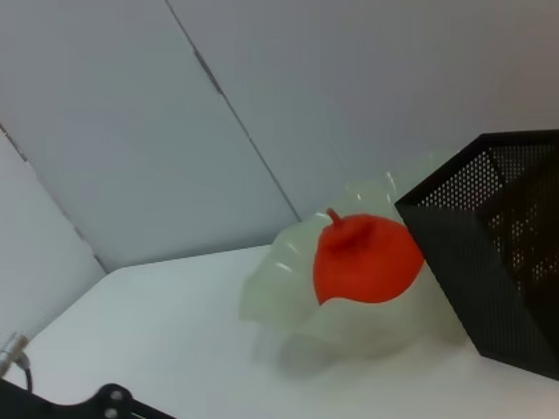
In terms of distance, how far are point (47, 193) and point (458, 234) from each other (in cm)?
77.4

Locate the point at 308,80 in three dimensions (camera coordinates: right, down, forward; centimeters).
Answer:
(2.4, -11.1, 70.1)

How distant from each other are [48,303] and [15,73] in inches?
11.91

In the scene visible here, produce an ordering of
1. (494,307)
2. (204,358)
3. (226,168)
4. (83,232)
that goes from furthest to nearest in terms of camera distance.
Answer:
(83,232), (226,168), (204,358), (494,307)

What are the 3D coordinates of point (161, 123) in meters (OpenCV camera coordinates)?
(-0.125, -0.092, 0.851)

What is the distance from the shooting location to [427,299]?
50.0 centimetres

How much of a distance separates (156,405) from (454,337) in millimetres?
265

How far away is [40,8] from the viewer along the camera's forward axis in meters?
0.850

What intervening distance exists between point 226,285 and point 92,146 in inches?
10.69

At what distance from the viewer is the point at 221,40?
0.731 m

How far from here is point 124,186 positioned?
3.165 feet

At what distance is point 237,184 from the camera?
842 millimetres

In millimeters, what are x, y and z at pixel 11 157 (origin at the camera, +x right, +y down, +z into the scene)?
(-350, -68, 1043)

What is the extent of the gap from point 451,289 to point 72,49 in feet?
1.838

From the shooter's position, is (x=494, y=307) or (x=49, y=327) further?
(x=49, y=327)

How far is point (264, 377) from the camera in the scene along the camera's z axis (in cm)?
59.4

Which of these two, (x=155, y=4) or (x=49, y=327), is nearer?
(x=155, y=4)

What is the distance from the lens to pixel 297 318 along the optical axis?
23.41 inches

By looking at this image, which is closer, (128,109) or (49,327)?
(128,109)

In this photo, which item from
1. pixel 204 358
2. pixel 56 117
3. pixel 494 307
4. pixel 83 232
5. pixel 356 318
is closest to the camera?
pixel 494 307

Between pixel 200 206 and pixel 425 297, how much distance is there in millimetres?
445

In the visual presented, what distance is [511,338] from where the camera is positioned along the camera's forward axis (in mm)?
434

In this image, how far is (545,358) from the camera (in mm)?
420
